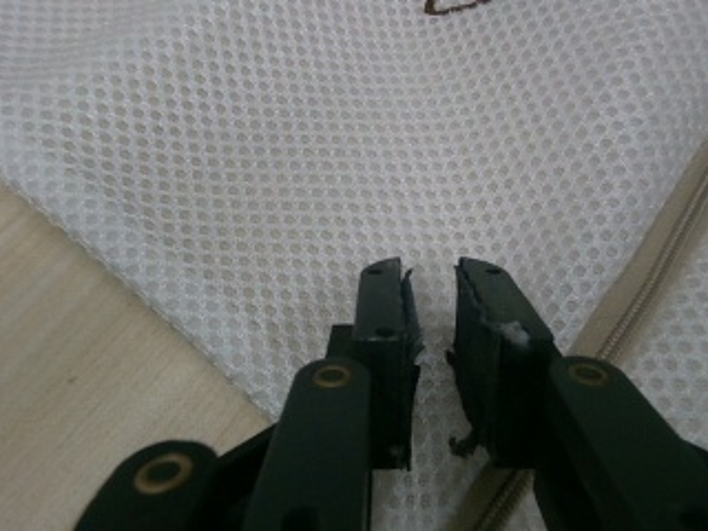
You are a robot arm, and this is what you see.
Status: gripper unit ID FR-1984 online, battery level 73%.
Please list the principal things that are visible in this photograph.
Gripper, white mesh fabric, zipper, wooden surface
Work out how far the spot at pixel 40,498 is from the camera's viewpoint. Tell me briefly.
Its depth is about 10.9 centimeters.
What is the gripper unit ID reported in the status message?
FR-1984
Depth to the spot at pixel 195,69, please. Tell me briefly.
Roughly 13.6 centimeters from the viewpoint.
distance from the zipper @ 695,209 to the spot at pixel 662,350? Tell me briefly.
approx 4.9 centimeters
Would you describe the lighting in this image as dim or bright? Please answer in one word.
Dim
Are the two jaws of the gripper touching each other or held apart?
Held apart
